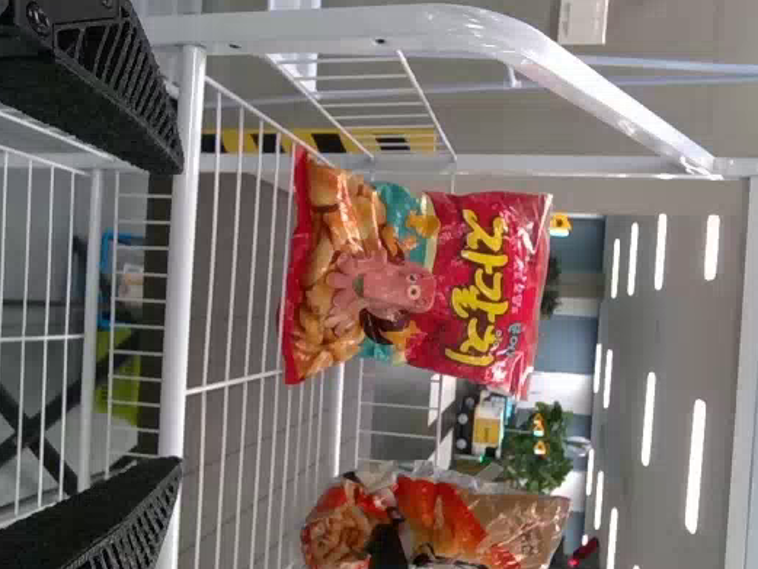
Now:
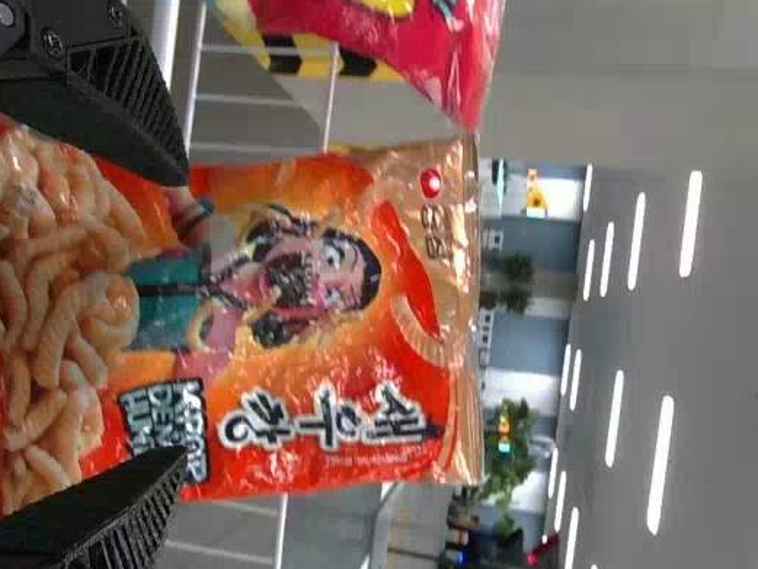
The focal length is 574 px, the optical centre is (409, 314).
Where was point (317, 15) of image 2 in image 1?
[444, 366]
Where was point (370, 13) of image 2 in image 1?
[472, 364]
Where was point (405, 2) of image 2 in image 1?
[490, 356]
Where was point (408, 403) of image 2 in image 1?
hidden
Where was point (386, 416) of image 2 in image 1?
hidden
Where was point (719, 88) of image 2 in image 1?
hidden
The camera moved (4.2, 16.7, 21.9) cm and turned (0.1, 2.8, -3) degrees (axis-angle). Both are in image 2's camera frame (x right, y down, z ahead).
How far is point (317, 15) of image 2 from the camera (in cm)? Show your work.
Same point in image 1: (444, 366)
Lens distortion: small
Corrected for the turn = (444, 366) rotated by (-0.1, -2.8, 3) degrees = (413, 368)
Parallax in y = 368 - 15 = 353 px
Pixels from centre = 368 - 314 = 54 px
Depth = (focal length × move down - pixels from centre × move ahead) / parallax = (574 × 16.7 - 54 × 21.9) / 353 = (9585.8 - 1182.6) / 353 = 8403.2 / 353 = 23.8 cm
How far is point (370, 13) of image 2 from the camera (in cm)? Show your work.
Same point in image 1: (472, 364)
Lens distortion: small
Corrected for the turn = (472, 364) rotated by (-0.1, -2.8, 3) degrees = (441, 367)
Parallax in y = 367 - 13 = 354 px
Pixels from centre = 367 - 314 = 53 px
Depth = (focal length × move down - pixels from centre × move ahead) / parallax = (574 × 16.7 - 53 × 21.9) / 354 = (9585.8 - 1160.7) / 354 = 8425.1 / 354 = 23.8 cm
